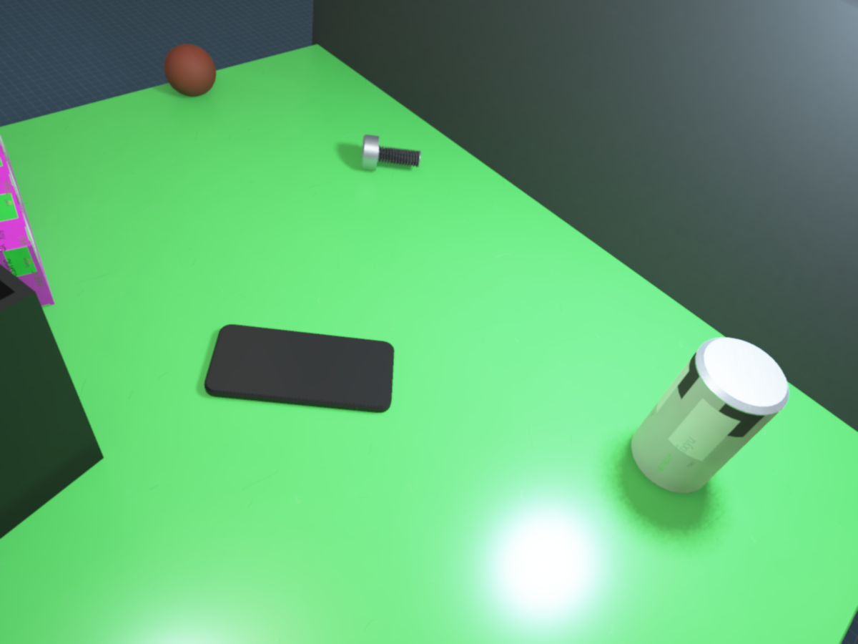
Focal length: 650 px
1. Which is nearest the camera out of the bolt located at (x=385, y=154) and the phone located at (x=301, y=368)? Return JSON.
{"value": "phone"}
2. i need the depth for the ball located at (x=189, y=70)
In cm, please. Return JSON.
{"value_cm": 72.1}
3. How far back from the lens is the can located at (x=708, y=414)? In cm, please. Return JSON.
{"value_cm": 44.3}
